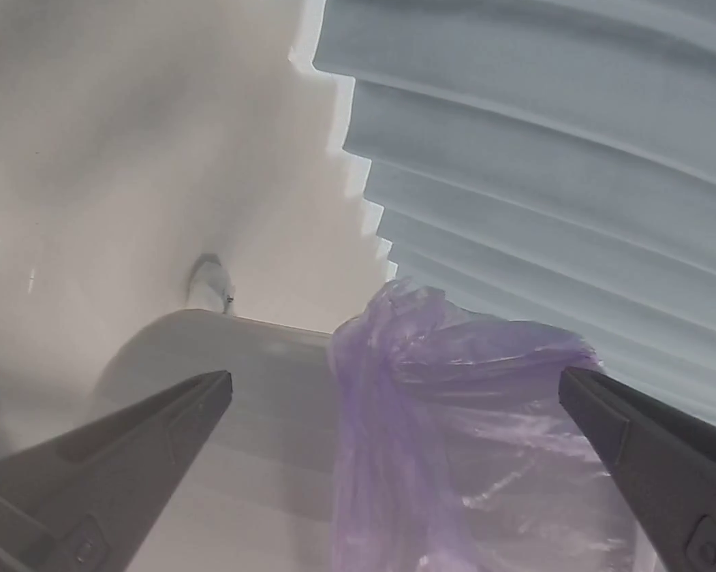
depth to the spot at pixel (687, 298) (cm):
55.8
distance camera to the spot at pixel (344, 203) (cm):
86.6
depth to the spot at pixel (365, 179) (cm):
88.5
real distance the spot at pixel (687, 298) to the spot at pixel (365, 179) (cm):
80.6
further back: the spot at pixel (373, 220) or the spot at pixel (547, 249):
spot at pixel (373, 220)
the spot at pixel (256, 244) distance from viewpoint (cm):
66.5
